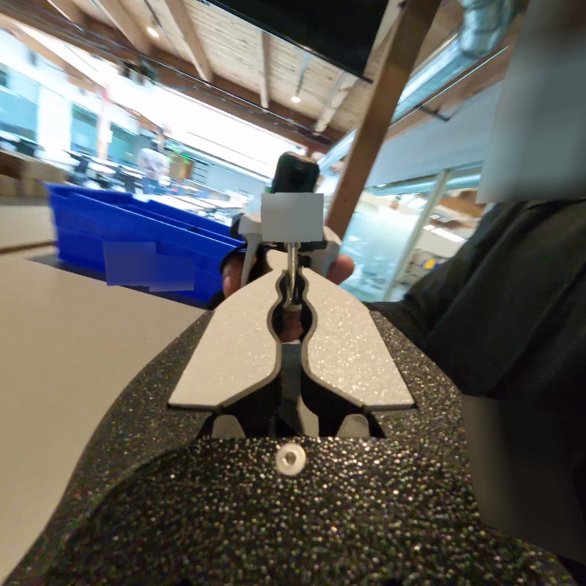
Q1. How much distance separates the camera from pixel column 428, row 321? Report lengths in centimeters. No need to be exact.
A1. Roughly 38cm from the viewpoint.

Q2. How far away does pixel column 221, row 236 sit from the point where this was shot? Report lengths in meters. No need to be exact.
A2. 0.55m or so.

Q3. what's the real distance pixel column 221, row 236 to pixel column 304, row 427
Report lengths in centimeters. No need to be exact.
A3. About 44cm apart.

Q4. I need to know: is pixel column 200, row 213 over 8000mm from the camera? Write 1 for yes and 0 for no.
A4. 0

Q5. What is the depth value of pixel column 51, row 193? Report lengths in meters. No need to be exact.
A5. I'd say 0.32m.

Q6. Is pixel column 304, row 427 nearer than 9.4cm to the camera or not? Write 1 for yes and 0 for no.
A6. 0

